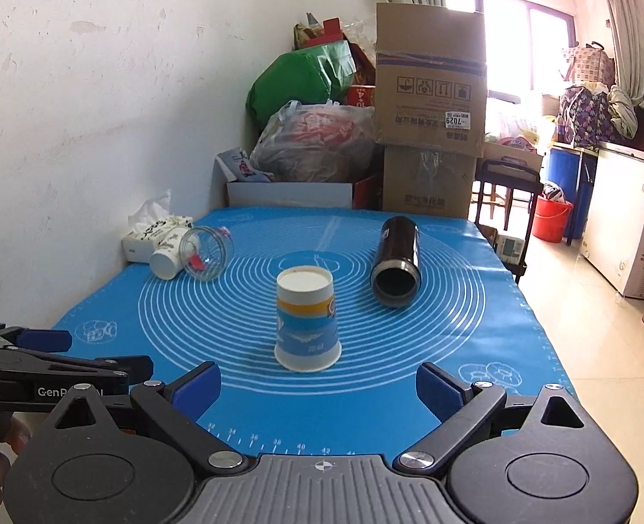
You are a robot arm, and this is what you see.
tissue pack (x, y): (152,238)
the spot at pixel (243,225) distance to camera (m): 0.720
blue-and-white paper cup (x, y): (308,322)
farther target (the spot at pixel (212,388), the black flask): black flask
